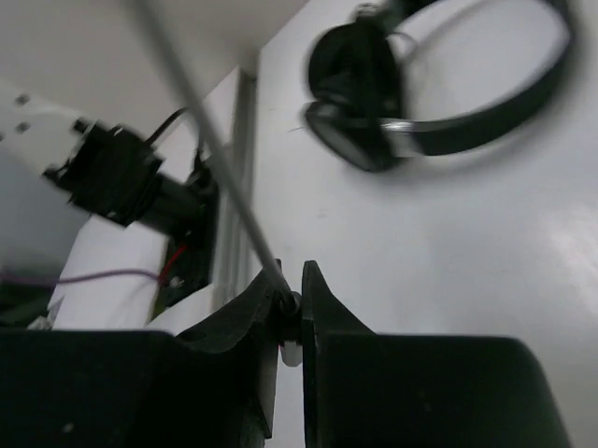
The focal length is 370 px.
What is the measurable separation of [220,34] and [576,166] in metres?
0.53

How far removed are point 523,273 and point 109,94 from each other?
65.9 centimetres

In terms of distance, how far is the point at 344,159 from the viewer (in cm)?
24.8

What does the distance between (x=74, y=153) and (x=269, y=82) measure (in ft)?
0.80

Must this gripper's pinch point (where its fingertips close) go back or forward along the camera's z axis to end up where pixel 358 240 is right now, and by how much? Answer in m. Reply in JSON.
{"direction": "forward", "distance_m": 0.090}

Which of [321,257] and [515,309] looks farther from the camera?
[321,257]

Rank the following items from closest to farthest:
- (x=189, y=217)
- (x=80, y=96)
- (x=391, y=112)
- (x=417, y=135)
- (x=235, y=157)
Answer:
1. (x=417, y=135)
2. (x=391, y=112)
3. (x=189, y=217)
4. (x=235, y=157)
5. (x=80, y=96)

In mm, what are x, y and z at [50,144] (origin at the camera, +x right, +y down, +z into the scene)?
(-220, -66, 311)

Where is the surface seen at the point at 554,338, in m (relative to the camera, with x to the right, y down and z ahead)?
(0.097, 0.046, 0.142)

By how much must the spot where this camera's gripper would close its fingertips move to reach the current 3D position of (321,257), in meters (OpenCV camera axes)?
(0.016, 0.006, 0.106)

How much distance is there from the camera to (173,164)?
1.913 ft

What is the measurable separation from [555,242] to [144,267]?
1.517 ft

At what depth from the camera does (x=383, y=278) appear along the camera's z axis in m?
0.21

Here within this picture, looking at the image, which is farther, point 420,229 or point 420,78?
point 420,78

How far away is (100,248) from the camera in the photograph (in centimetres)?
69.3

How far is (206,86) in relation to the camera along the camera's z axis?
612 mm

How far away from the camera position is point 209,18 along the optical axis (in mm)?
532

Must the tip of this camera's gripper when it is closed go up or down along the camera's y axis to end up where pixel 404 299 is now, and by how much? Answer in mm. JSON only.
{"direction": "down", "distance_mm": 23}

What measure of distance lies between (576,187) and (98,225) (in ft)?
2.81

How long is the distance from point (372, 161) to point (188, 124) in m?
0.48

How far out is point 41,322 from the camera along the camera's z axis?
71.9 centimetres

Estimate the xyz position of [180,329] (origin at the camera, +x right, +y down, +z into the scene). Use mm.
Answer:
(-114, 97, 330)

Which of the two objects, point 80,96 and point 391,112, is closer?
point 391,112

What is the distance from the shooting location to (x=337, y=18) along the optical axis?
406mm

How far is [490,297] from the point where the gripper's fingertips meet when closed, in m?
0.09

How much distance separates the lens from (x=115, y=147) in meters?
0.34

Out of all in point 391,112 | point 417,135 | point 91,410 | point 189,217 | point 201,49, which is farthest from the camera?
point 201,49
